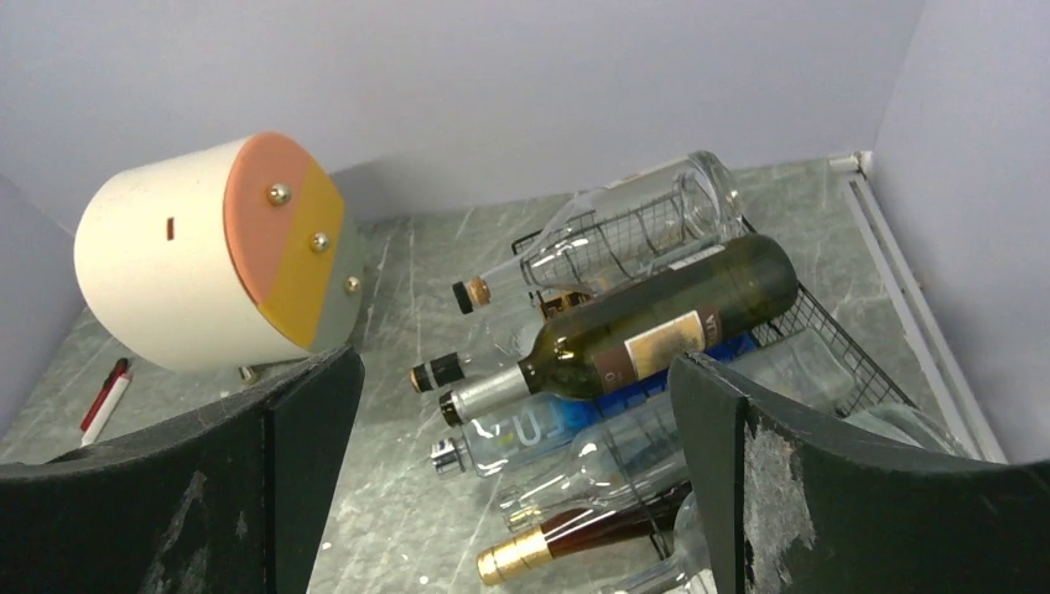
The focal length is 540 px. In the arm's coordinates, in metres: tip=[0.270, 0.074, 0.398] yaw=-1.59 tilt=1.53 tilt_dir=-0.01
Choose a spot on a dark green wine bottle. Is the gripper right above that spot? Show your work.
Dark green wine bottle: pixel (611, 343)
Where the gripper would land: (624, 592)
Gap right in the image: about 0.017 m (measured parallel to the ground, though from here the point appears left of the landing spot)
Gap up in the image: about 0.138 m
Image right, in the arm's axes = (cos(yaw), sin(yaw)) = (cos(-1.59), sin(-1.59)) = (-0.019, -1.000)
Image up, in the arm's axes = (-sin(yaw), cos(yaw)) = (1.000, -0.019)
Move = gap right * image right + gap up * image up = 0.017 * (-0.019, -1.000) + 0.138 * (1.000, -0.019) = (0.138, -0.020) m
Goal = tip + move = (0.270, 0.074) + (0.138, -0.020) = (0.408, 0.054) m
Length of the move = sqrt(0.138^2 + (-0.020)^2) = 0.139 m
Lined up (within 0.02 m)? 0.139 >= 0.02, so no
